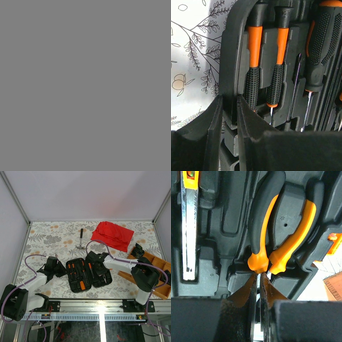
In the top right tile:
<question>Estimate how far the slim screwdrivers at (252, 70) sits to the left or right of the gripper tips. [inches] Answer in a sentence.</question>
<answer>For the fingers to line up with the slim screwdrivers at (252, 70), the hand should shift 0.8 in right.</answer>
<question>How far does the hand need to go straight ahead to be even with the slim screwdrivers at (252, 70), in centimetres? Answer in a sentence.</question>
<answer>Ignoring sideways offset, the slim screwdrivers at (252, 70) is ahead of the fingertips along the gripper's pointing direction by 1.2 cm.</answer>
